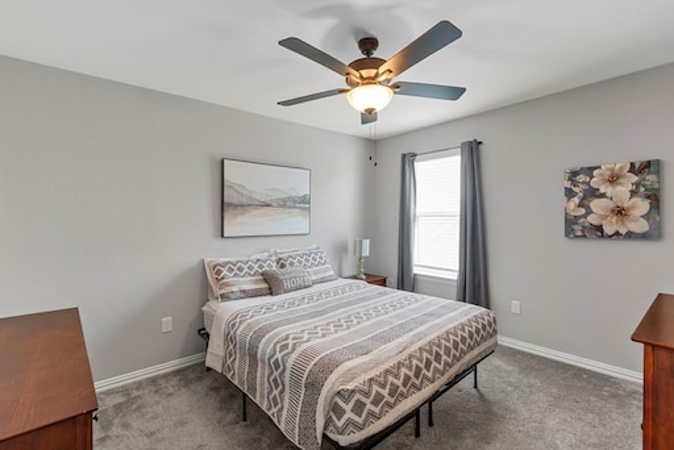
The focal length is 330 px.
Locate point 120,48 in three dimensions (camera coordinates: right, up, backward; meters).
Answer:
(-1.46, 1.20, -2.25)

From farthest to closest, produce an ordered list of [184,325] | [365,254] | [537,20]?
[365,254] → [184,325] → [537,20]

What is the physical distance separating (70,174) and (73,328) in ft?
4.94

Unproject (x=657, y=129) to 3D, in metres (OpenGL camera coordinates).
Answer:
(2.54, 0.76, -2.47)

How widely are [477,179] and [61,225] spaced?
3.81 m

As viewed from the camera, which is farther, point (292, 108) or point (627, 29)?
point (292, 108)

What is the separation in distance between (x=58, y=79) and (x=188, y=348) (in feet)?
8.10

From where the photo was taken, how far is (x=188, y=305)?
3229 mm

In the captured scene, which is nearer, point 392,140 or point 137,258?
point 137,258

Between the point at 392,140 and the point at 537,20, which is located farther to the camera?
the point at 392,140

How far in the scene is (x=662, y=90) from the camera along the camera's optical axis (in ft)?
7.95

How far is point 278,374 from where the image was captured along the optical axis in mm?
1916

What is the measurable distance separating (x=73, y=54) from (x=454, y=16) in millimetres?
2576

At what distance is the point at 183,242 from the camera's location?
3201 mm

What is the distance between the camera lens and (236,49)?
7.33 feet

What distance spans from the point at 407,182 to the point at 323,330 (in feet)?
8.96

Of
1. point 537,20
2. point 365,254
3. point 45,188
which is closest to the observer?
point 537,20

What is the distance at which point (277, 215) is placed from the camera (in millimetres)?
3801

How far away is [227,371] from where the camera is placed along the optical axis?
2.48m

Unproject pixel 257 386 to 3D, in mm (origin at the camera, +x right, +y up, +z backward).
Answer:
(-476, -972, -2083)

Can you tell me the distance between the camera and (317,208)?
13.9 feet

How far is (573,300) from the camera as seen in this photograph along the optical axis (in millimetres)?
2983

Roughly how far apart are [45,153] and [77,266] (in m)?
0.88
